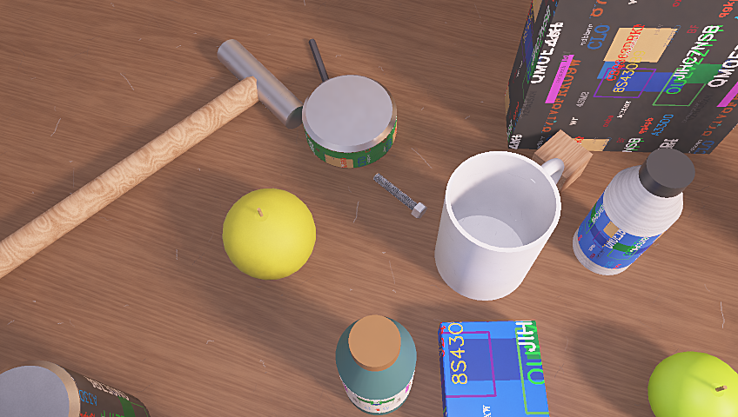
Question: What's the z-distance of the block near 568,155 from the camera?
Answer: Looks like 19.2 in.

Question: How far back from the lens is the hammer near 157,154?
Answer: Approximately 20.3 in.

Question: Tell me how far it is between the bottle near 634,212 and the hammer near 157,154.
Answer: ~15.3 in

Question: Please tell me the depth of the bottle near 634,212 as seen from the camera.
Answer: Close to 15.5 in.

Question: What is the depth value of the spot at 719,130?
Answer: About 19.4 in from the camera.

